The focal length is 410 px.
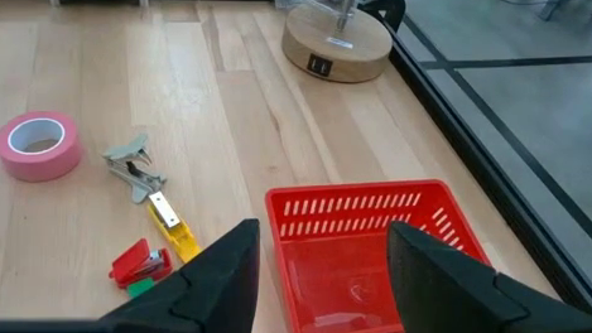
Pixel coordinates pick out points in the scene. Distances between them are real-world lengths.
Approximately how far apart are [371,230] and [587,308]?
186 millimetres

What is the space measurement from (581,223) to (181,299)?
1956 mm

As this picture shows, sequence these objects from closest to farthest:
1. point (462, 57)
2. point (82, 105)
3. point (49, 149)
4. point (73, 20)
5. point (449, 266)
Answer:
point (449, 266), point (49, 149), point (82, 105), point (73, 20), point (462, 57)

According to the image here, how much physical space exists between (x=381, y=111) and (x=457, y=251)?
0.410m

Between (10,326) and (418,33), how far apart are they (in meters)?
2.685

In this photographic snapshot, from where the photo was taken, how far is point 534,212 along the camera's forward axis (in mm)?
397

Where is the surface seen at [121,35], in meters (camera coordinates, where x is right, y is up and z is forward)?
(-0.209, 0.157, 0.485)

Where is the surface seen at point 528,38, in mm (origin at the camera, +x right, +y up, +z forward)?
(1524, 840, 2699)

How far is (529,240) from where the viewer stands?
1.255 feet

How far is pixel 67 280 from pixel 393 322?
0.239 metres

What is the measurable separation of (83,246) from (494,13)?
3216 mm

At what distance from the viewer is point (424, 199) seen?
347 millimetres

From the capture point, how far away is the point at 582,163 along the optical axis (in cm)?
189.9

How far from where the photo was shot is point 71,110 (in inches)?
15.36

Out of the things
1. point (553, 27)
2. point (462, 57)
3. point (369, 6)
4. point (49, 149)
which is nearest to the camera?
point (49, 149)

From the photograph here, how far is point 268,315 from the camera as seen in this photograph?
29.5 cm

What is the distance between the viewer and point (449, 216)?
32.8cm

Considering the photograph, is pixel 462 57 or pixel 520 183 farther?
pixel 462 57

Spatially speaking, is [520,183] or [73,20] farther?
[520,183]

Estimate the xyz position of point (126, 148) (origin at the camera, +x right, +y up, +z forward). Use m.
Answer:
(-0.134, 0.014, 0.321)

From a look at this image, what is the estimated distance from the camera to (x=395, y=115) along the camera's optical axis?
480 millimetres

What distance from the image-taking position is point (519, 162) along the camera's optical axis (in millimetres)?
1821

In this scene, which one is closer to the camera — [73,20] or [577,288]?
[577,288]
